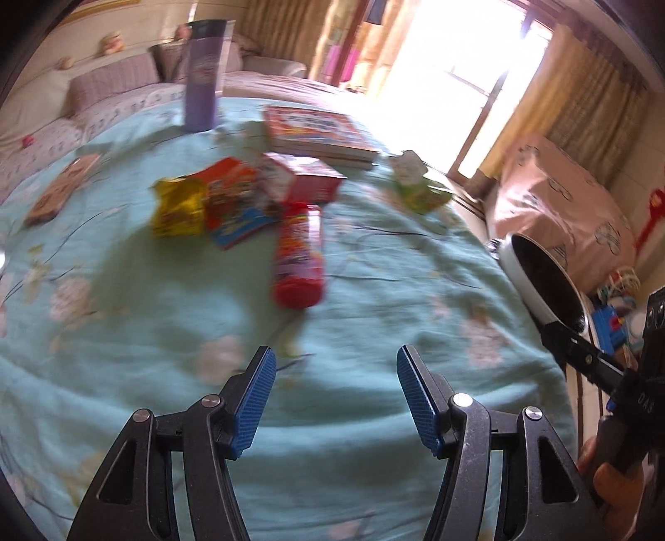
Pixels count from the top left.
Taking depth into account, the picture book at column 316, row 135 and the red candy tube at column 299, row 255 are 26.4 centimeters apart.
The camera sees the teal flowered cloth at column 174, row 341 at a depth of 14.3 centimeters.
The z-distance from the camera to the yellow wrapper at column 179, row 207 is 16.9 centimeters.
Along the camera's viewing axis, the red candy tube at column 299, row 255 is 18.5 centimeters out.
Seen from the camera, the picture book at column 316, row 135 lies at a depth of 34.7 centimeters.
Of the red box at column 307, row 181 and the green wrapper at column 417, row 189, the one with the larger depth is the green wrapper.
The point at column 440, row 217 lies at roughly 33.4 centimeters from the camera.
The depth of the point at column 259, row 117 is 41.5 centimeters.
